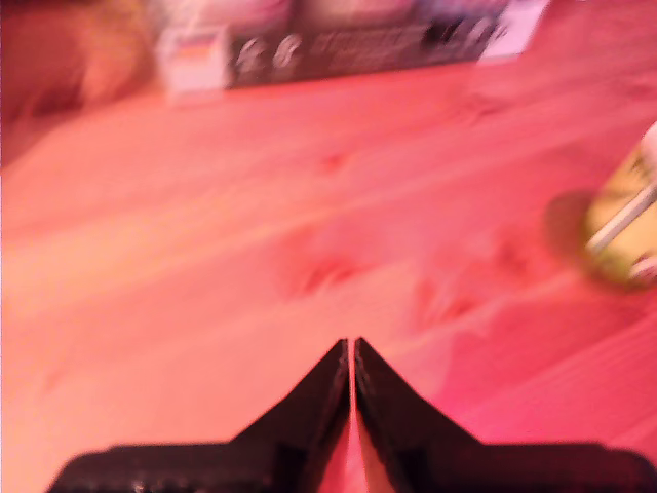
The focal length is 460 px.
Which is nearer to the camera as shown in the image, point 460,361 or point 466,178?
point 460,361

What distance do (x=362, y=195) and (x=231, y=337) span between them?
12.9 centimetres

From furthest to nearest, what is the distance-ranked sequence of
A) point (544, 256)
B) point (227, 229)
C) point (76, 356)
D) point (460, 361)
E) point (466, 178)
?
point (466, 178)
point (544, 256)
point (227, 229)
point (460, 361)
point (76, 356)

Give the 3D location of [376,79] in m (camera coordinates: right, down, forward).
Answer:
(0.036, -0.139, 0.378)

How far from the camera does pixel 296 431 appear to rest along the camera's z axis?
0.263 feet

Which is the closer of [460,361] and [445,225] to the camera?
[460,361]

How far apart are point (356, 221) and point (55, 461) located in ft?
0.670

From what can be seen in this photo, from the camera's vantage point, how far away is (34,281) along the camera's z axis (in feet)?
0.832

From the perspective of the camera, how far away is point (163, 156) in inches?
12.17

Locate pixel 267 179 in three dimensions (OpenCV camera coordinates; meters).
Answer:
(-0.043, -0.048, 0.311)

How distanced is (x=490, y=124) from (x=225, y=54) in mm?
207

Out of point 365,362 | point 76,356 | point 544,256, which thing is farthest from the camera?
point 544,256

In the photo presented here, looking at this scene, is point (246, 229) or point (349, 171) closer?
point (246, 229)

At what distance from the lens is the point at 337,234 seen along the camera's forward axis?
29.5 cm

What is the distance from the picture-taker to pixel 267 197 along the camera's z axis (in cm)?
30.3

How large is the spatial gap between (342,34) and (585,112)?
0.709 feet

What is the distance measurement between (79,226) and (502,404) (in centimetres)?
26.1

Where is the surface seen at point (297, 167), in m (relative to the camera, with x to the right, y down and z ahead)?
(-0.024, -0.057, 0.319)

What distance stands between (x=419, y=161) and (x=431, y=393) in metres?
0.167

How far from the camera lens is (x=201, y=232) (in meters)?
0.283

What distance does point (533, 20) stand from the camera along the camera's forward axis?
0.386 metres

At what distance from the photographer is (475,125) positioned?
14.36 inches

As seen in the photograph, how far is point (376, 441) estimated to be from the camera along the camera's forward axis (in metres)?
0.086
